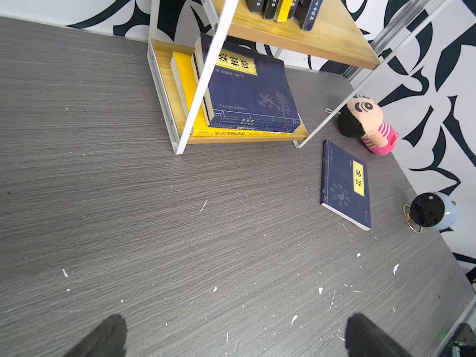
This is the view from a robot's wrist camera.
### Looking at the image, is the yellow cartoon book at 181,60 situated on the gripper's left or right?
left

### find the forward offset of the yellow cartoon book at 181,60 from the fingertips along the gripper's axis
[m] Digits only.
0.378

